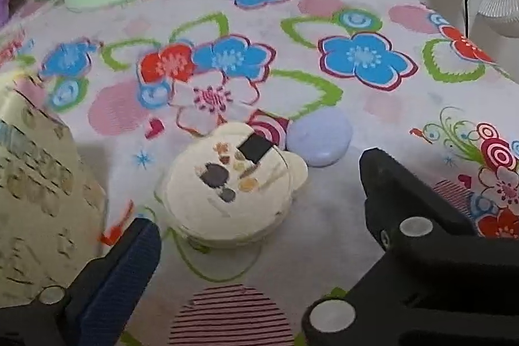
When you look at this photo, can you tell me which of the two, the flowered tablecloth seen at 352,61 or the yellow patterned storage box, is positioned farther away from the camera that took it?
flowered tablecloth

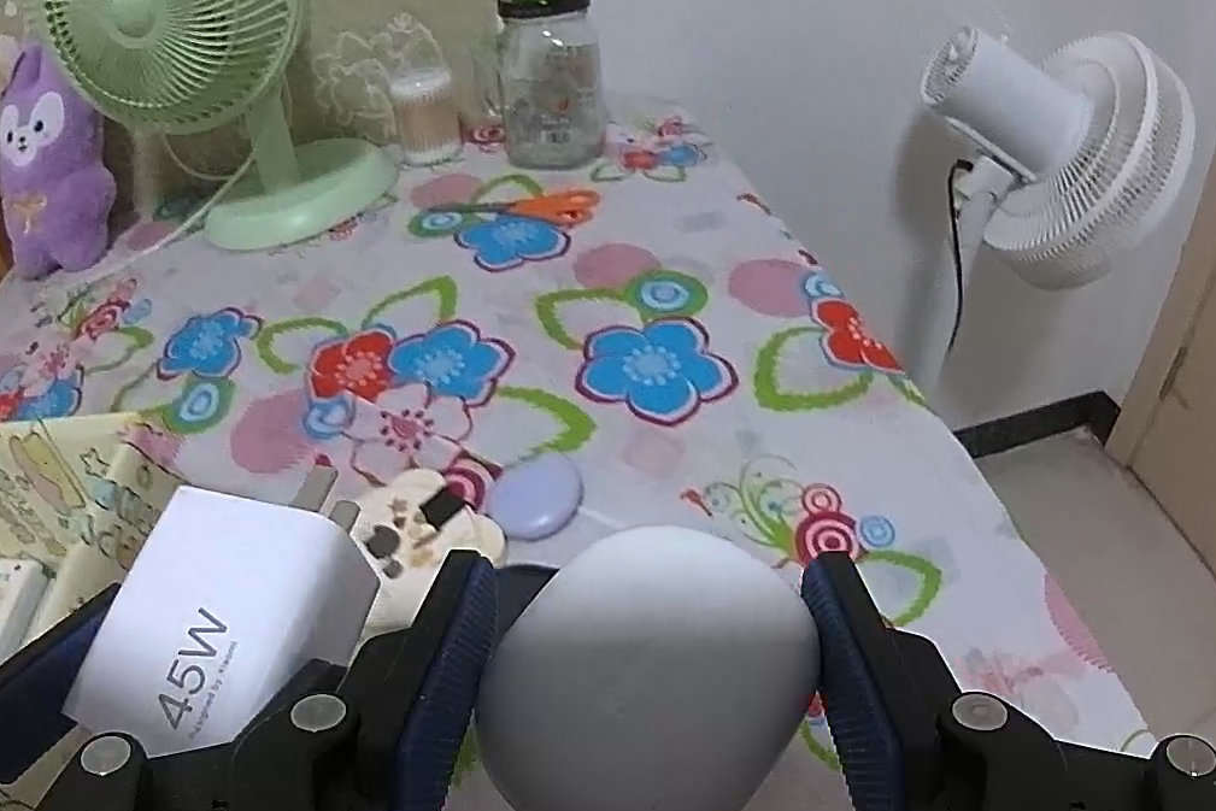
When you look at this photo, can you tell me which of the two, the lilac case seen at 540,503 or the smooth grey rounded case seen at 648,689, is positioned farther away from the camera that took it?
lilac case

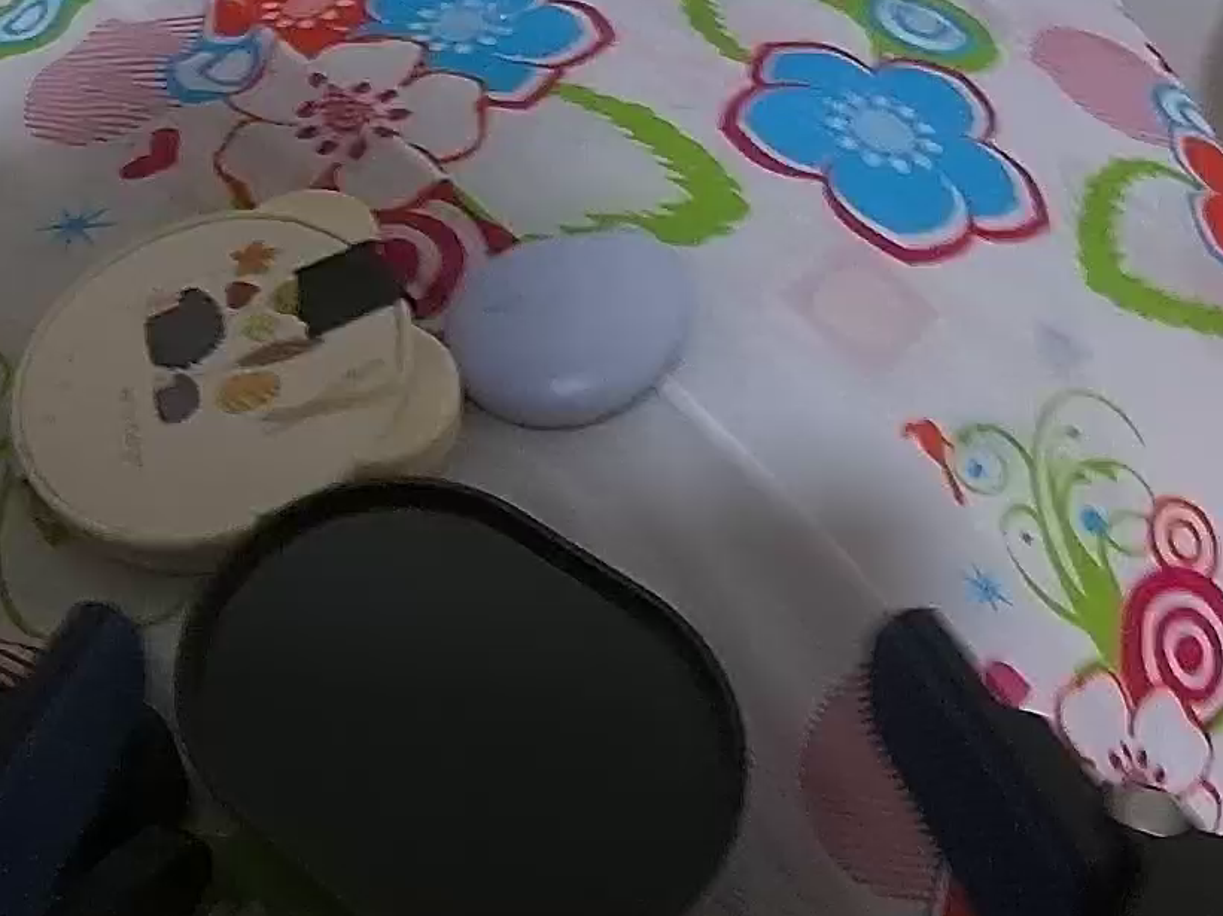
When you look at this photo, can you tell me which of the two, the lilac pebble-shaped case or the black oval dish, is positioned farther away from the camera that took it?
lilac pebble-shaped case

